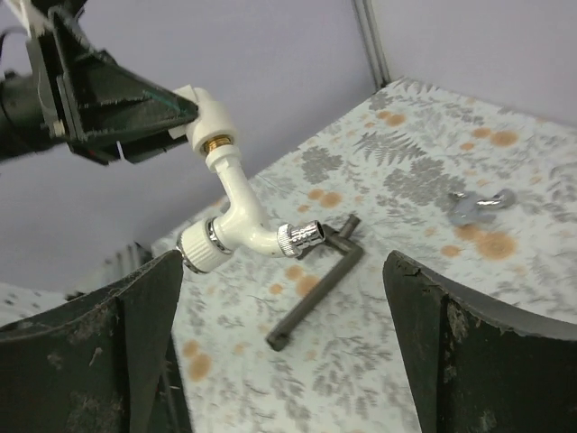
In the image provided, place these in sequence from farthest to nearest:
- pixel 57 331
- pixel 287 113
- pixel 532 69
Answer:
1. pixel 287 113
2. pixel 532 69
3. pixel 57 331

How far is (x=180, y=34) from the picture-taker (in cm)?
66.1

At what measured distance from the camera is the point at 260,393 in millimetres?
459

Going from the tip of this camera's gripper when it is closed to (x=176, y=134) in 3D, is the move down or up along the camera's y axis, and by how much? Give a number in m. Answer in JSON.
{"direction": "up", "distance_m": 0.085}

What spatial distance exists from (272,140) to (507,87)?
0.488m

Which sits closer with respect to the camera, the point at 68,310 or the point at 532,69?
the point at 68,310

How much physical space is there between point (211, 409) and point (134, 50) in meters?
0.615

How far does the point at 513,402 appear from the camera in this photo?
6.7 cm

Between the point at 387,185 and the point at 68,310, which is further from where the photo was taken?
the point at 387,185

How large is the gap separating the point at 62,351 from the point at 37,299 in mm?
508

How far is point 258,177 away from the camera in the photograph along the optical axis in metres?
0.799

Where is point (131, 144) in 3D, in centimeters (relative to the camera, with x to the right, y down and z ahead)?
(-13.3, -6.2, 29.9)

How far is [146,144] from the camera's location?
299 mm

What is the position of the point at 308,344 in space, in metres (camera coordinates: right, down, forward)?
(0.030, 0.171, 0.478)

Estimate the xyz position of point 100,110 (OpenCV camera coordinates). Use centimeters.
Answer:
(-13.4, -7.7, 25.1)

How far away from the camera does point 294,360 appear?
471mm

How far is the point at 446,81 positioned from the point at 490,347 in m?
0.767

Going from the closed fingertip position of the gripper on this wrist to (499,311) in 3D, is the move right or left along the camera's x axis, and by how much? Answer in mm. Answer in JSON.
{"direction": "right", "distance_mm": 53}

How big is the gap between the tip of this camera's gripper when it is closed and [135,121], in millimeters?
175

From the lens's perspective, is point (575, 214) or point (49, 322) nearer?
point (49, 322)

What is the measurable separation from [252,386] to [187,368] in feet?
0.402

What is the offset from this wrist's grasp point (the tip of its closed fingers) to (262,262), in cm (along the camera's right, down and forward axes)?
(-4.0, 6.0, 46.7)

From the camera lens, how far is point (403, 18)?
28.07 inches

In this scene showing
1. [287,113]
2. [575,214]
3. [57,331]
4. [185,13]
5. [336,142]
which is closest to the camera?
[57,331]

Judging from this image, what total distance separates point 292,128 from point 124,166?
0.393 m

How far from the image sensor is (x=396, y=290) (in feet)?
0.435

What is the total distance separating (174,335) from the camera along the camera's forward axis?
0.588m
